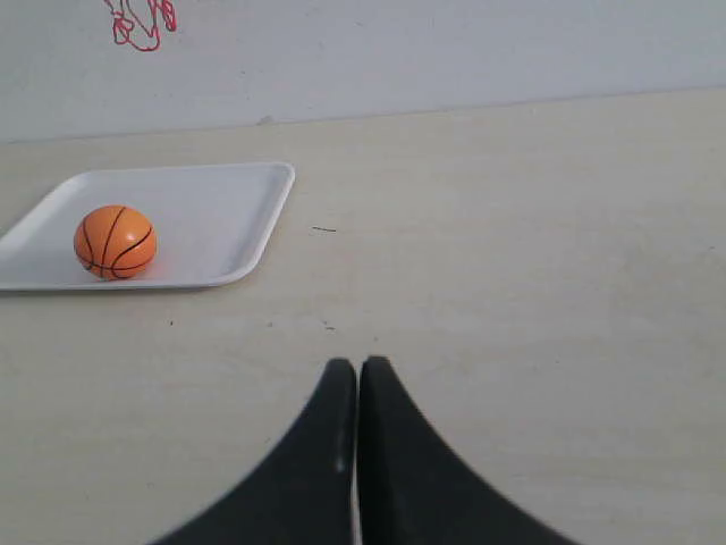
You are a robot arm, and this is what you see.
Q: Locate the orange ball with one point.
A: <115, 241>
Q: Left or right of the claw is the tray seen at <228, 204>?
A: left
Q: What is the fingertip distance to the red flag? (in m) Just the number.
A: No red flag visible
